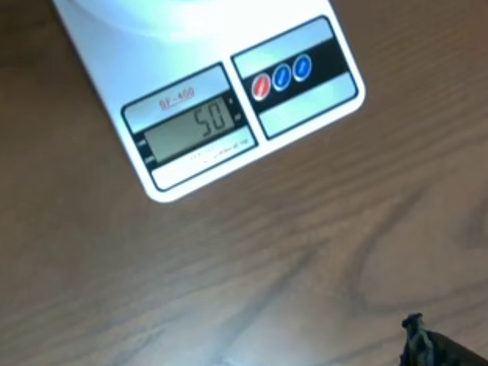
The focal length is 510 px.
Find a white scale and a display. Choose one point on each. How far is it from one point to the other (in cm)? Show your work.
White scale: at (224, 71), depth ≈ 30.3 cm
Display: at (204, 122), depth ≈ 30.2 cm
Offset across the image ≈ 3.3 cm
Depth offset = 30.3 - 30.2 = 0.1 cm
Straight-line distance = √(offset across the image² + depth offset²) = √(3.3² + 0.1²) = 3.3 cm
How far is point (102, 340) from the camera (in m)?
0.305
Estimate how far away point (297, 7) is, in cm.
30.9
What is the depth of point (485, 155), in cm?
34.2
